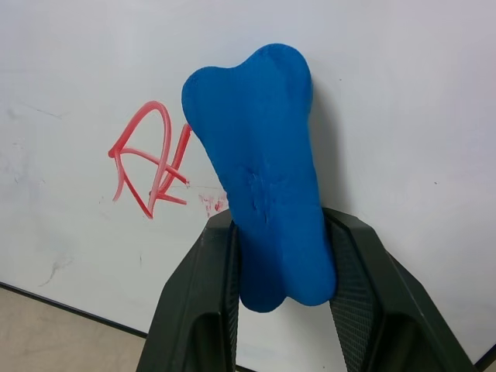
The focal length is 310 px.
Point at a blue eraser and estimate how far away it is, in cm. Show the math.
Location: (246, 110)
Edge pixels: (242, 63), (276, 307)
Size in the image = sqrt((276 - 242)^2 + (307 - 63)^2) = 246 px
Actual size ≈ 6.9 cm
Distance = focal length * actual size / size in the image = 310 * 6.9 / 246 = 8.7 cm
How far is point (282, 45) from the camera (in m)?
0.080
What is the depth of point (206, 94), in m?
0.082
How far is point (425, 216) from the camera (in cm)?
10.5
